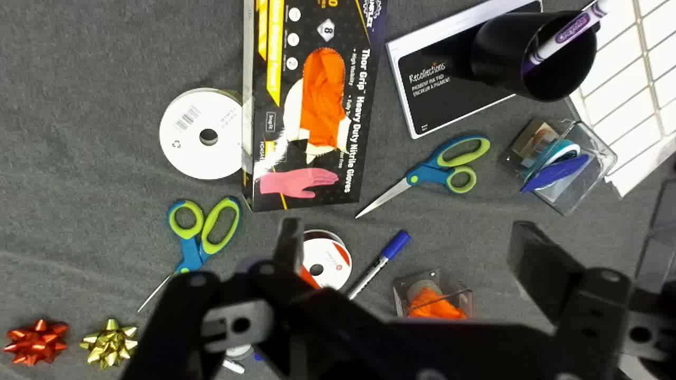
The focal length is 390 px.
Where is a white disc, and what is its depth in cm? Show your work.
Position in the image: (205, 157)
Edge pixels: (200, 178), (201, 88)
Size in pixels = sqrt((201 - 200)^2 + (178 - 88)^2) = 90 px
Actual size: about 10.1 cm
Distance = focal length * actual size / size in pixels = 390 * 10.1 / 90 = 43.8 cm
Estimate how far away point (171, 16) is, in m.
0.39
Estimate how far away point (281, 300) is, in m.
0.10
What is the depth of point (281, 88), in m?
0.38
